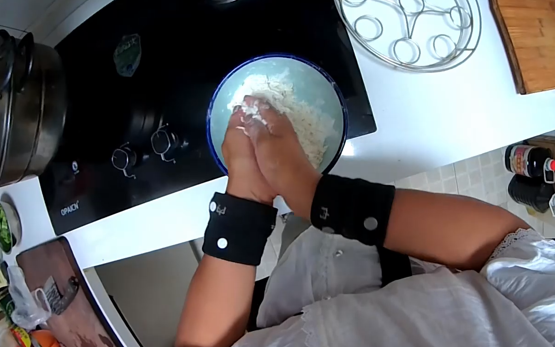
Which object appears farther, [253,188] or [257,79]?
[257,79]

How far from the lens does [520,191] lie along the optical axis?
1.038 metres

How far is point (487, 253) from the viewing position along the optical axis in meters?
0.178

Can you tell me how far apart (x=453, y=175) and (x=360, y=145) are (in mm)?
1019

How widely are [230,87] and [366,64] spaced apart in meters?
0.211

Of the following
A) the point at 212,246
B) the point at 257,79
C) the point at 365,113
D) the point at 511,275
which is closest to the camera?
the point at 511,275

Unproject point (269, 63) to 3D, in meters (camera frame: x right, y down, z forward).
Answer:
(-0.013, -0.146, 0.358)

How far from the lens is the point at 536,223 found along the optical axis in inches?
44.48

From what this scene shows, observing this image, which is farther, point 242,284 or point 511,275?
point 242,284

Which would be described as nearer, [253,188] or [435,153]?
[253,188]

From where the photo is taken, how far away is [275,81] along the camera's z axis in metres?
0.386

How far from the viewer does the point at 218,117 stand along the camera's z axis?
38.3 centimetres

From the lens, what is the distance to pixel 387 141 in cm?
42.6

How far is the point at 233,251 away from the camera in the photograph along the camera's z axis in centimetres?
25.3

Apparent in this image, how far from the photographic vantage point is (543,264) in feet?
0.404

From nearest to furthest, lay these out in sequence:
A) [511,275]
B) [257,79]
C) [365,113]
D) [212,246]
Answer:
[511,275] → [212,246] → [257,79] → [365,113]

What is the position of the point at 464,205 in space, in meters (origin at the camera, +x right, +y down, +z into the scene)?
(0.154, 0.026, 0.198)

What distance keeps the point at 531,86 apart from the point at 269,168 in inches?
19.65

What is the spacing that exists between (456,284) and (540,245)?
7.6cm

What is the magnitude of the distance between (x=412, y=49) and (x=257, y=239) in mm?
387

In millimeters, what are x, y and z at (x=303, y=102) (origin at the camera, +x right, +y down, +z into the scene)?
(36, -103, 399)

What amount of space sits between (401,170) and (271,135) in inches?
10.42

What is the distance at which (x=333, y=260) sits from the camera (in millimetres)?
279
